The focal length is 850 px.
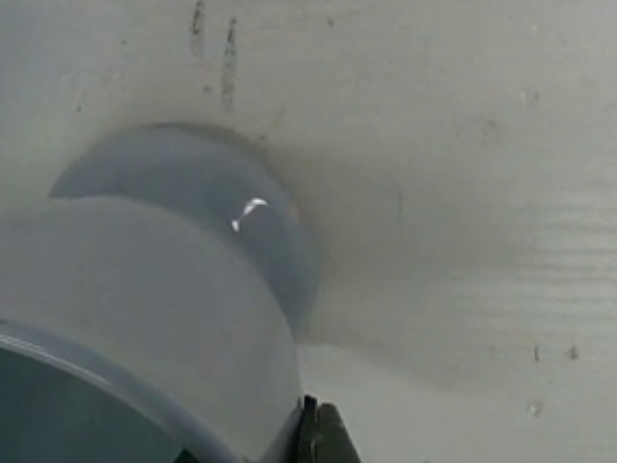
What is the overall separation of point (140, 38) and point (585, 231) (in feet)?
0.345

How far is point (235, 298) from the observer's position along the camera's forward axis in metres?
0.135

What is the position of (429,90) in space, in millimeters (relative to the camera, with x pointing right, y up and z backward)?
(25, 29, -180)

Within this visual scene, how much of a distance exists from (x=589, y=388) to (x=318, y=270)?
0.225 feet

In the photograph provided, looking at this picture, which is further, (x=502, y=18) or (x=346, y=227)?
(x=346, y=227)

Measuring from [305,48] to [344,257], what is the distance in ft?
0.154

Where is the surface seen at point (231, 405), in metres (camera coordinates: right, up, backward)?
(-0.010, -0.023, -0.111)

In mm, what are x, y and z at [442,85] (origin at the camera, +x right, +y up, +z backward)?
(28, 30, -179)

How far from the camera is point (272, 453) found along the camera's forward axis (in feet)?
0.373

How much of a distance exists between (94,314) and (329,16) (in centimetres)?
9.6

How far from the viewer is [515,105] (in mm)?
177

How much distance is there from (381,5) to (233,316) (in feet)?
0.261

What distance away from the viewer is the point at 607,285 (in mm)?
185

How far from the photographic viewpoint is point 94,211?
137mm

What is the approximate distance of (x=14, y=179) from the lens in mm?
207

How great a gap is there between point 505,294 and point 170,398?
0.108m

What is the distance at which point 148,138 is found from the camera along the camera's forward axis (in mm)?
193

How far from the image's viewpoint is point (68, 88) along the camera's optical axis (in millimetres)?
196

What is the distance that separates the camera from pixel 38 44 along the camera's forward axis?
0.195 m

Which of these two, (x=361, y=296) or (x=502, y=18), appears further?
(x=361, y=296)
